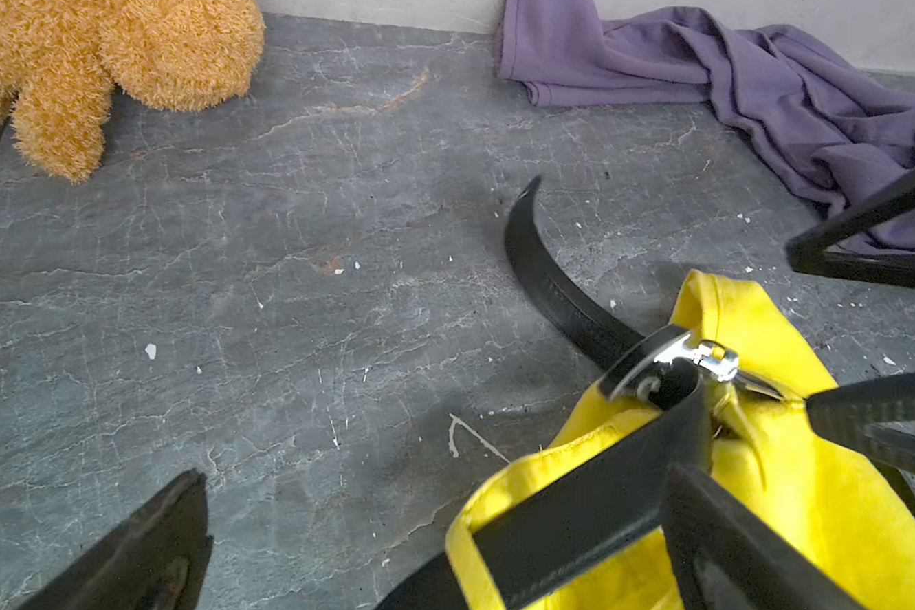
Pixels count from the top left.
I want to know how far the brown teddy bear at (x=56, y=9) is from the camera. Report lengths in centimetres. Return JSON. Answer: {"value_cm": 30.6}
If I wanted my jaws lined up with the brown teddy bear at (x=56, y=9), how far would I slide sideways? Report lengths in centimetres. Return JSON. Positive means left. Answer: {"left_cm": 25.3}
